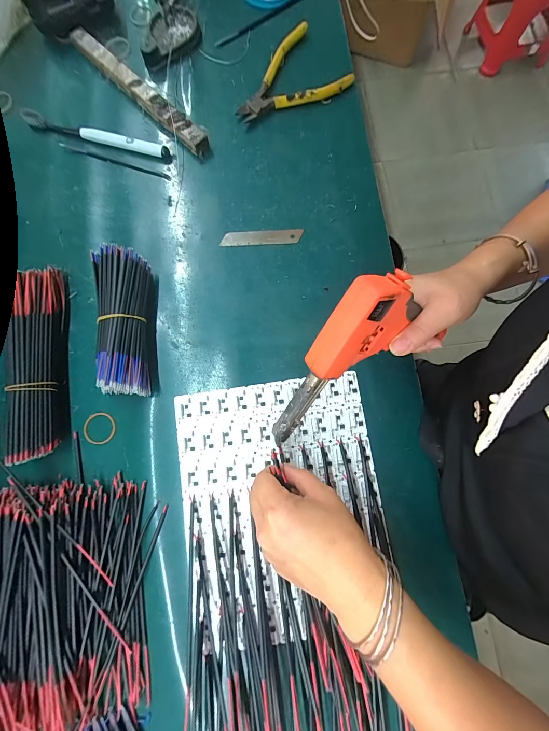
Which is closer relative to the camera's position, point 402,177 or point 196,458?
point 196,458

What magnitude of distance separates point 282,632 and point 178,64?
0.644m

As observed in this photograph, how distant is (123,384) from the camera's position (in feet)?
0.944

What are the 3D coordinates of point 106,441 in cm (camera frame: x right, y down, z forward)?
(-17.8, 8.1, 31.4)

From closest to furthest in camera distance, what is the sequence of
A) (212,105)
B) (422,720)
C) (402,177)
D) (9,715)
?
(422,720) < (9,715) < (212,105) < (402,177)

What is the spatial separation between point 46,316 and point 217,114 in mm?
310

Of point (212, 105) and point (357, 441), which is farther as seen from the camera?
point (212, 105)

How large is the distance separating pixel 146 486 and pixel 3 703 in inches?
7.47

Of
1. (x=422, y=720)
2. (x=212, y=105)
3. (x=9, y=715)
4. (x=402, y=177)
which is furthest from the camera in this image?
(x=402, y=177)

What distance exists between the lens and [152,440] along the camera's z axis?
1.016ft

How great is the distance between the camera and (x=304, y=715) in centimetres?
26.4

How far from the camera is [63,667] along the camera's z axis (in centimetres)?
25.8

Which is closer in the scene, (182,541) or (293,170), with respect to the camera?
(182,541)

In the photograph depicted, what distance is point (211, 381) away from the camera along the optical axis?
0.321 metres

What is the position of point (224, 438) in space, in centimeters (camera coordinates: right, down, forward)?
(-5.2, 7.7, 31.0)

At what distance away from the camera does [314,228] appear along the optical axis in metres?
0.353

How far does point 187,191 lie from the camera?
34.9cm

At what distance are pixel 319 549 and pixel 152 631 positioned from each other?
207 mm

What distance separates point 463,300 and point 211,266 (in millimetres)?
254

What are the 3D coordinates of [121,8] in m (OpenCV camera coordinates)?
(-0.192, -0.448, 0.370)

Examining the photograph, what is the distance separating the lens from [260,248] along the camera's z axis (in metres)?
0.346

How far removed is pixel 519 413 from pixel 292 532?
16.5 centimetres

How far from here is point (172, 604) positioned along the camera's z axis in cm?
28.7
